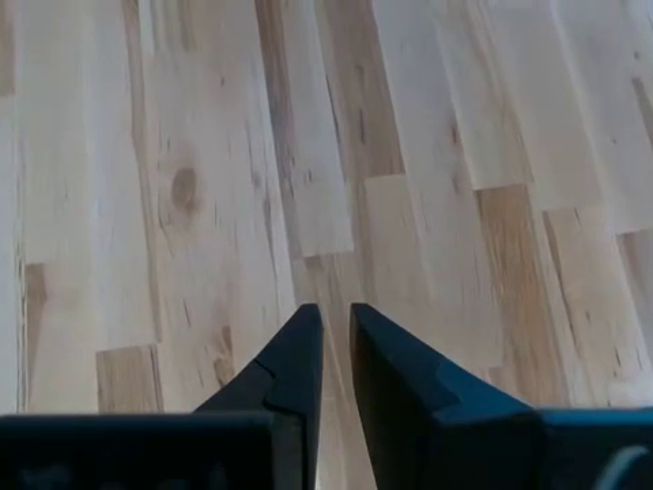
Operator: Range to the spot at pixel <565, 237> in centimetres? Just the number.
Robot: 30.9
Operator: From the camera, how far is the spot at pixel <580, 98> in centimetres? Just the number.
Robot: 33.1
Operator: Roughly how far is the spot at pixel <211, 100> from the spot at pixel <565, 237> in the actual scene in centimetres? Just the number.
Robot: 26.4
